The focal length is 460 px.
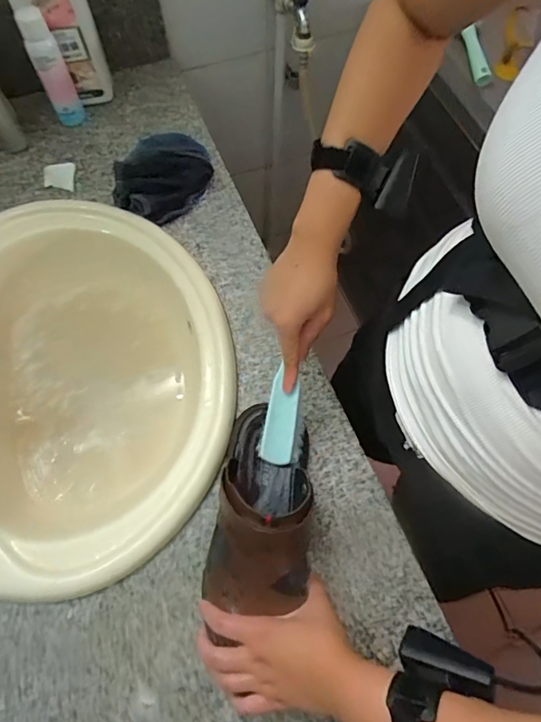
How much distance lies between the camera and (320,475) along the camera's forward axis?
0.55 m

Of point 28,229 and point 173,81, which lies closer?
point 28,229

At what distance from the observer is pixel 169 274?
661mm

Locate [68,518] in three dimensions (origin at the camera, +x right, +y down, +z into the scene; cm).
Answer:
(-25.1, 19.3, 57.4)

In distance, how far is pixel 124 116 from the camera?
2.490ft

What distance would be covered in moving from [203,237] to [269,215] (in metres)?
0.65

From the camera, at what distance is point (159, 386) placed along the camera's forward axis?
0.68m

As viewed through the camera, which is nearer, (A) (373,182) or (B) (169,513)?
(A) (373,182)

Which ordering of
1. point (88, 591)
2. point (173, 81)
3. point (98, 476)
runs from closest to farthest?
1. point (88, 591)
2. point (98, 476)
3. point (173, 81)

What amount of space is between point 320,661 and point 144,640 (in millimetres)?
200

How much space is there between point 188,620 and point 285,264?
1.264ft

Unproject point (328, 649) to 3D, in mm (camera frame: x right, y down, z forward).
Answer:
(48, 241, 399)

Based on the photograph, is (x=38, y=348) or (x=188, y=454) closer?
(x=188, y=454)

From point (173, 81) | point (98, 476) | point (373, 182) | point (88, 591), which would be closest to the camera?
point (373, 182)

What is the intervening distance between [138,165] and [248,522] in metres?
0.51

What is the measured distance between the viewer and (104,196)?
27.41 inches

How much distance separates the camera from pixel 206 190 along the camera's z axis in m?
0.71

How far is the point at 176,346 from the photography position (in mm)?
675

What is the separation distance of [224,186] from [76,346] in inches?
13.11

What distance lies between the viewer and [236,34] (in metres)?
0.88

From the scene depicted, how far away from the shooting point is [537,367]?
0.30 meters

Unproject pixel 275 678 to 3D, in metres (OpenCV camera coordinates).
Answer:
(0.003, 0.277, 0.417)

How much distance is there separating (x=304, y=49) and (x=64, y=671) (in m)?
0.95
